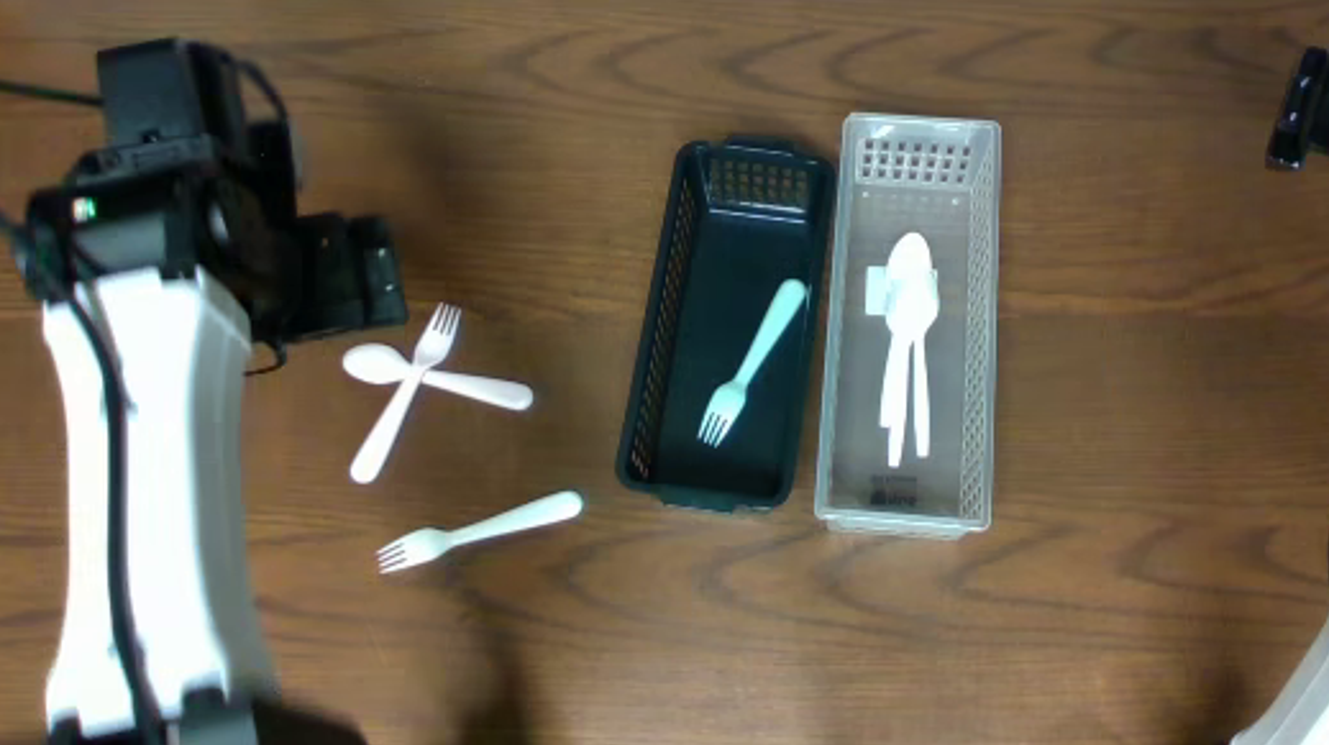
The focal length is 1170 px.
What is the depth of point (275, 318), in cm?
62.5
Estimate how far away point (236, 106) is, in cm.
57.1
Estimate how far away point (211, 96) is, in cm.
55.7
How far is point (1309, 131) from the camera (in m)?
0.644
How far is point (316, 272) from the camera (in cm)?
65.7
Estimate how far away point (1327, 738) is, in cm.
59.8
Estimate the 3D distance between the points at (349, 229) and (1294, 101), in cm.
54.2
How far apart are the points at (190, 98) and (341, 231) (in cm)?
13.0
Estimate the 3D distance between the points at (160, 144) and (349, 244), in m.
0.138
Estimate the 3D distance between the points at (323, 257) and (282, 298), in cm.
5.8
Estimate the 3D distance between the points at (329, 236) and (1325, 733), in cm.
59.7
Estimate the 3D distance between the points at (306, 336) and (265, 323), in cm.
3.7
